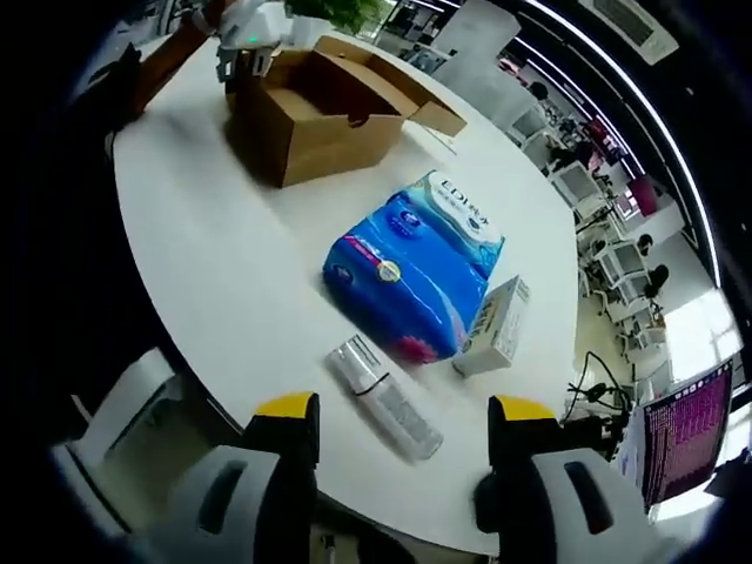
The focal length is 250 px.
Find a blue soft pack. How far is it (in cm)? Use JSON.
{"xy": [395, 276], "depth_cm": 19.3}
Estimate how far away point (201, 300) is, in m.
0.167
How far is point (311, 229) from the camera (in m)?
0.245
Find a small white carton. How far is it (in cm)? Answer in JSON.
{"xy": [489, 347], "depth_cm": 21.0}
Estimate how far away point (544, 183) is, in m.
0.768
